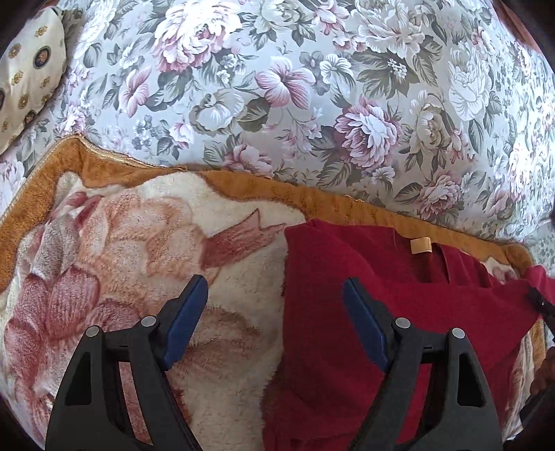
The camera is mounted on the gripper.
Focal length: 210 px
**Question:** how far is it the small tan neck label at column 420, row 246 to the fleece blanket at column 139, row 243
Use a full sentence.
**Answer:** The Euclidean distance from the small tan neck label at column 420, row 246 to the fleece blanket at column 139, row 243 measures 12.1 inches.

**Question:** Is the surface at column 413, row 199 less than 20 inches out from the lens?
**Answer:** yes

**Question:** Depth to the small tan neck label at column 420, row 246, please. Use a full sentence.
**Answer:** The camera is separated from the small tan neck label at column 420, row 246 by 8.3 inches.

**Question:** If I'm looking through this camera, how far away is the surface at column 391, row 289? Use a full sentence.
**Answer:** The surface at column 391, row 289 lies at roughly 6.7 inches from the camera.

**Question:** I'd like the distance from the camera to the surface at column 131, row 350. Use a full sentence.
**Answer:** The range from the camera to the surface at column 131, row 350 is 2.1 inches.

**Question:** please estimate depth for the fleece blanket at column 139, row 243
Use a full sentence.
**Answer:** The fleece blanket at column 139, row 243 has a depth from the camera of 7.0 inches.

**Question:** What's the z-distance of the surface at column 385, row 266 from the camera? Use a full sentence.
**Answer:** The surface at column 385, row 266 is at a depth of 7.6 inches.

